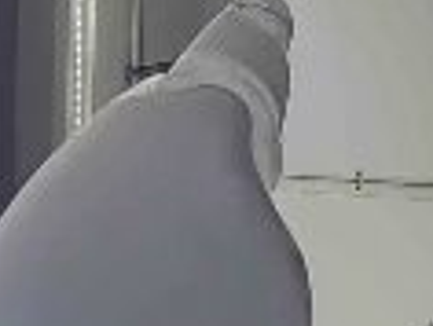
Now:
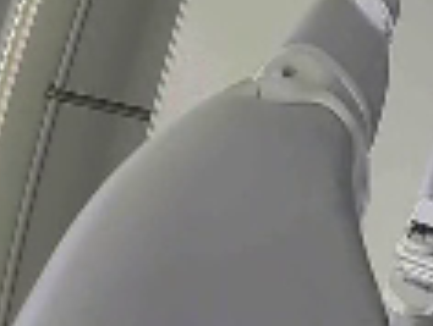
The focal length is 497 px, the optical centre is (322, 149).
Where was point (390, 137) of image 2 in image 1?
out of view
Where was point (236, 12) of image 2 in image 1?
out of view
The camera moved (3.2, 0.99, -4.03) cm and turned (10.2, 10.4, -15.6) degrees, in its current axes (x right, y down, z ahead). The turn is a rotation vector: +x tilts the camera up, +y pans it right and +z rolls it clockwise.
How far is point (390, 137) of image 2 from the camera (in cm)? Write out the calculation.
In image 1: out of view, so can't triangulate
Depth ≈ 79.9 cm
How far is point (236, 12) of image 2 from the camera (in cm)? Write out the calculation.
In image 1: out of view, so can't triangulate
Depth ≈ 94.0 cm
